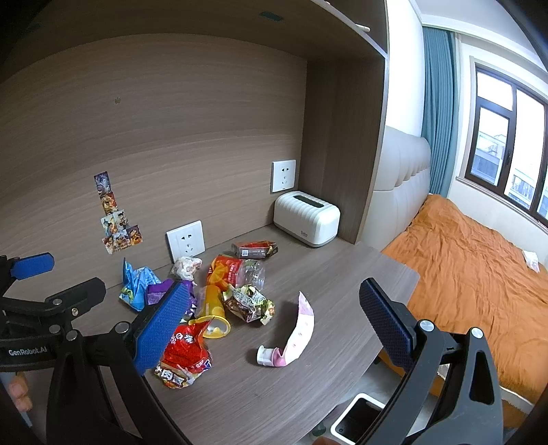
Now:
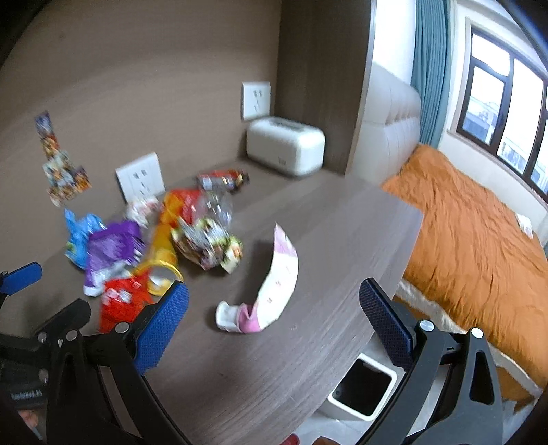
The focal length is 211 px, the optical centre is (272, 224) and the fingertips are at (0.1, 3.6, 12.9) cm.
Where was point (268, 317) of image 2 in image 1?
[292, 356]
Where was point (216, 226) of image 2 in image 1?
[256, 291]
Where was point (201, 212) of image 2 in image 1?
[242, 277]
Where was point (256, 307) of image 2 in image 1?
[285, 350]
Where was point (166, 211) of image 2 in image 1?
[212, 273]
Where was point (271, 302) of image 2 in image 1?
[294, 347]
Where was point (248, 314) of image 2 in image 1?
[280, 354]
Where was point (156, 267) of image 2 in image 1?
[213, 319]
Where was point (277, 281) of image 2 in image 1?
[299, 332]
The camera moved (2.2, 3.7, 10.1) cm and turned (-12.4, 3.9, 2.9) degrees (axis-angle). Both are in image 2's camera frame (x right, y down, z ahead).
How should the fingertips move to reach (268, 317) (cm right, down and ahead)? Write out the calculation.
Same point in image 1: (292, 356)
Lens distortion: too large to triangulate
Estimated depth ≈ 19.9 cm
Right of the camera ≈ -0.5 cm
Down from the camera ≈ 9.3 cm
From the fingertips = (right, down, depth) - fingertips = (-0.5, 9.3, 19.9) - (0.1, 3.6, 12.9) = (-0.6, 5.7, 7.0) cm
Between the fingers? no
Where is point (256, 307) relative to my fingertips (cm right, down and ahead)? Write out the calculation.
Same point in image 1: (285, 350)
Lens distortion: too large to triangulate
Estimated depth ≈ 19.0 cm
Right of the camera ≈ -1.5 cm
Down from the camera ≈ 7.9 cm
From the fingertips = (right, down, depth) - fingertips = (-1.5, 7.9, 19.0) - (0.1, 3.6, 12.9) = (-1.6, 4.3, 6.1) cm
Between the fingers? no
